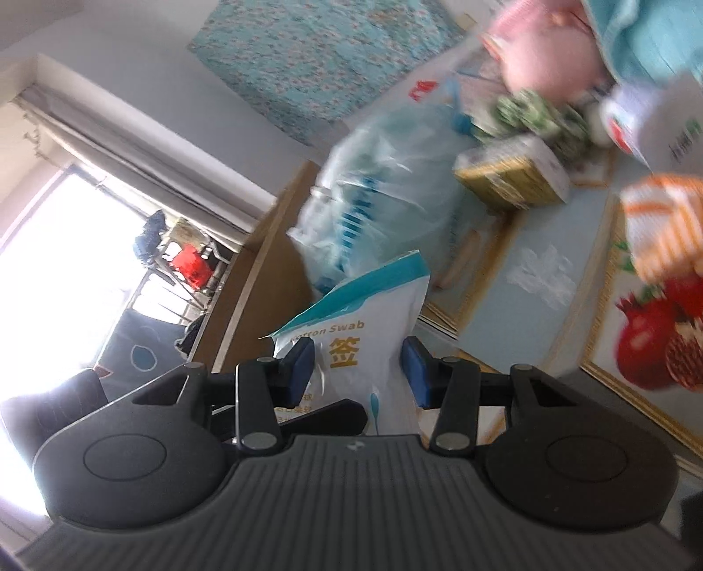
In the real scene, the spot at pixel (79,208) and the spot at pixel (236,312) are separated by 3.15 metres, point to point.
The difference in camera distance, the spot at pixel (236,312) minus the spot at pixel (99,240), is -1.98 metres.
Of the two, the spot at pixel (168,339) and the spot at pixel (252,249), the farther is the spot at pixel (168,339).
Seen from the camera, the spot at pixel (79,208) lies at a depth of 2.22 metres.
